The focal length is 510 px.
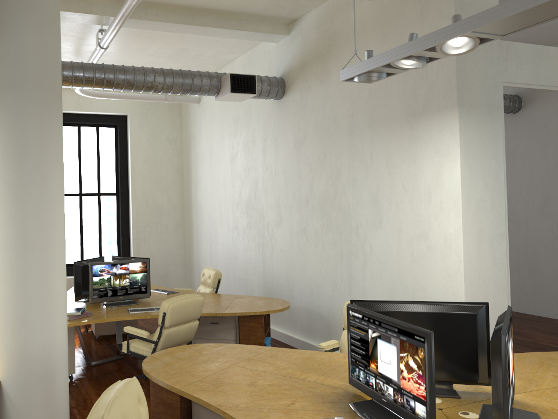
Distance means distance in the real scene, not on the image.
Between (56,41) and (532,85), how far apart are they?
14.6ft

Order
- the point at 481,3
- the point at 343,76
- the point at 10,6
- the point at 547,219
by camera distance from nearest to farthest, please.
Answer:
the point at 10,6, the point at 343,76, the point at 481,3, the point at 547,219

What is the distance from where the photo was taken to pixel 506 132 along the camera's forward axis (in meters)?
10.1

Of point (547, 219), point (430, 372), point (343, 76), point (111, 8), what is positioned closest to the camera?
point (430, 372)

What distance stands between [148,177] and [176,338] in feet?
19.2

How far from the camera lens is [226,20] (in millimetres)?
6771

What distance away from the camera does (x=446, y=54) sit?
355 cm

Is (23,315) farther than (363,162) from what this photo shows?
No

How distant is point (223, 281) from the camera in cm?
925

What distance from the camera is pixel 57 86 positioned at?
3.51 meters

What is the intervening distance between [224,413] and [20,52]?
2711mm

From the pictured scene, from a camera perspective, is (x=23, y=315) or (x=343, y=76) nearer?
(x=23, y=315)

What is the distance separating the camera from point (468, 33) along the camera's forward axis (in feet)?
10.7

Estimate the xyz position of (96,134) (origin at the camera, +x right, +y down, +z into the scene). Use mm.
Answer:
(-3760, -1570, 10217)

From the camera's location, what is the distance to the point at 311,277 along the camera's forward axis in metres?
6.94

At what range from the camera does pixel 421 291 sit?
539cm

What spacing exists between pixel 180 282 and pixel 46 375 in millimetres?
7483

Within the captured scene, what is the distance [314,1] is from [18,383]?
543 cm

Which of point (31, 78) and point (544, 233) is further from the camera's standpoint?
point (544, 233)

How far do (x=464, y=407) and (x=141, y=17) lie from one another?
17.5ft

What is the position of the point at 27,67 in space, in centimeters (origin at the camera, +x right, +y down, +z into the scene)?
(-172, -99, 331)

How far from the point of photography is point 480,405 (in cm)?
324

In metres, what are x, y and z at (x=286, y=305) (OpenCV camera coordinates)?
(0.07, 1.15, 6.32)
